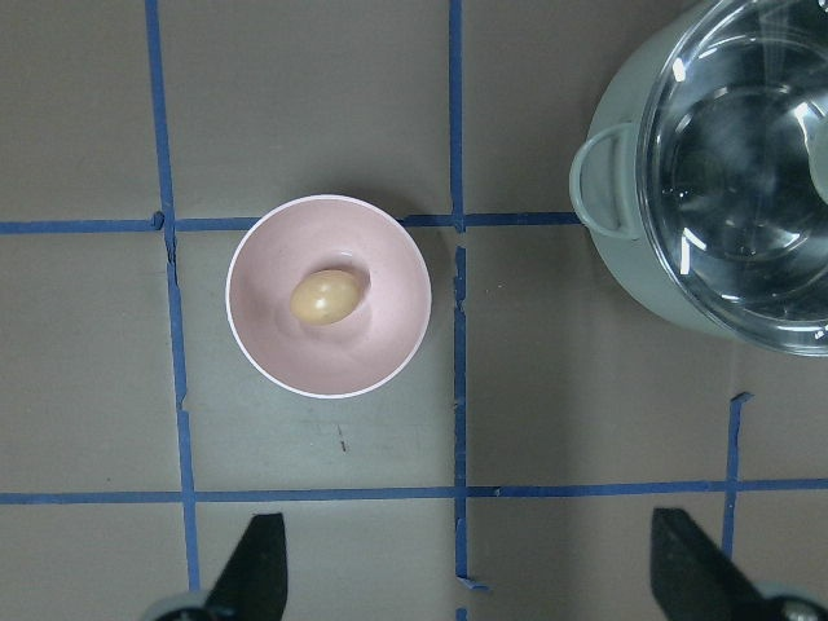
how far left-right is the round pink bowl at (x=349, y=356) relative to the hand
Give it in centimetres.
left: 7.1 cm

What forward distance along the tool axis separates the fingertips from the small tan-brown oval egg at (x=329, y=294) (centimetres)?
31.2 cm

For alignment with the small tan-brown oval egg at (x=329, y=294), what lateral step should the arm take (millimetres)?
left: 84 mm

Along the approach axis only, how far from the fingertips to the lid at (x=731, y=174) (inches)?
12.0 in

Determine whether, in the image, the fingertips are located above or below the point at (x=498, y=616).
above

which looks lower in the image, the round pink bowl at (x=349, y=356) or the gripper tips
the gripper tips

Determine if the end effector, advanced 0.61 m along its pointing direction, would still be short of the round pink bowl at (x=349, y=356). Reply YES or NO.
NO

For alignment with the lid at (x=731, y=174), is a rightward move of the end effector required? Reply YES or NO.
YES

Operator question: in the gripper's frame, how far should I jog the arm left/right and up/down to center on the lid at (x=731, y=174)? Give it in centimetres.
right: 22.0 cm / up: 12.8 cm

